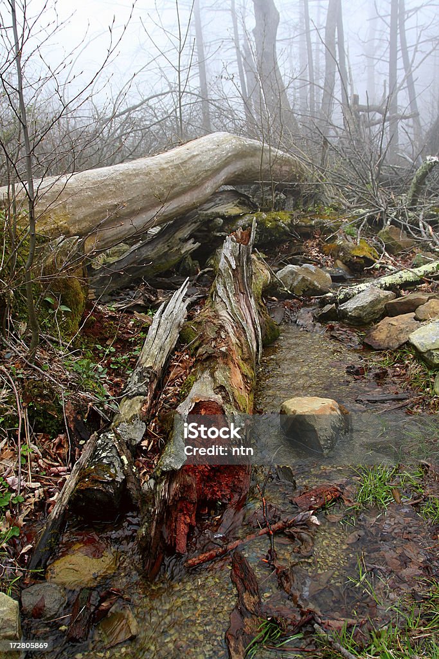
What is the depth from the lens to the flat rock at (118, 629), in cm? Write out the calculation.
Edge pixels: (99, 632), (135, 617)
Real size across the line of sight ≈ 16.2 cm
Apparent size = √((135 − 99)² + (632 − 617)²) = 39 px
Focal length ≈ 420 px
Depth = focal length × real size / apparent size = 420 × 16.2 / 39 = 174.5 cm
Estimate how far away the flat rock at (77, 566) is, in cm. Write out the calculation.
Edge pixels: (49, 582), (106, 544)
Real size across the line of sight ≈ 33.5 cm
Apparent size = √((106 − 49)² + (582 − 544)²) = 69 px
Depth = focal length × real size / apparent size = 420 × 33.5 / 69 = 203.9 cm
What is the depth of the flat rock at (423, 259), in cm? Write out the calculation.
Edge pixels: (412, 267), (438, 258)
Real size across the line of sight ≈ 39.9 cm
Apparent size = √((438 − 412)² + (267 − 258)²) = 28 px
Depth = focal length × real size / apparent size = 420 × 39.9 / 28 = 598.5 cm
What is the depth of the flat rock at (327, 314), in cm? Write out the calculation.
Edge pixels: (314, 315), (338, 315)
Real size across the line of sight ≈ 28.4 cm
Apparent size = 338 − 314 = 24 px
Depth = focal length × real size / apparent size = 420 × 28.4 / 24 = 497.0 cm
